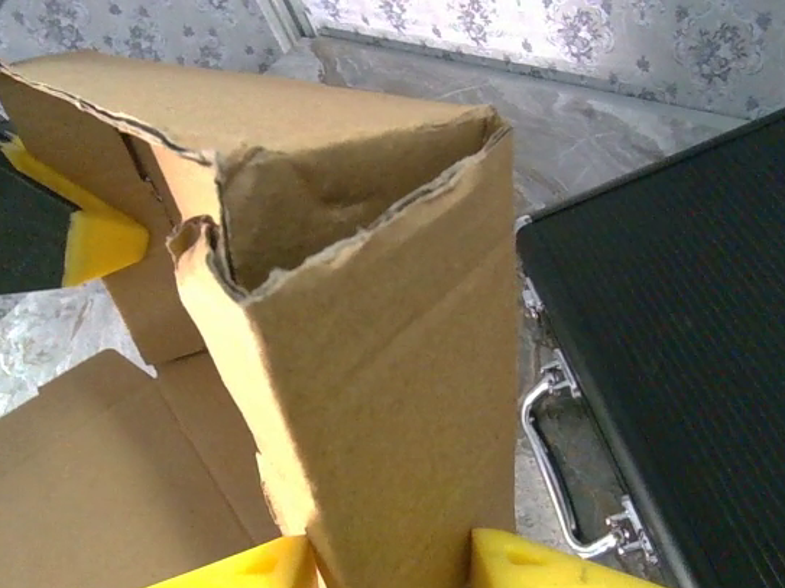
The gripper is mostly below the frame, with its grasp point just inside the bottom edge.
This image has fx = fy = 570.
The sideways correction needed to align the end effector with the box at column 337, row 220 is 7 mm left.
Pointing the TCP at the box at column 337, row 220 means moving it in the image up.
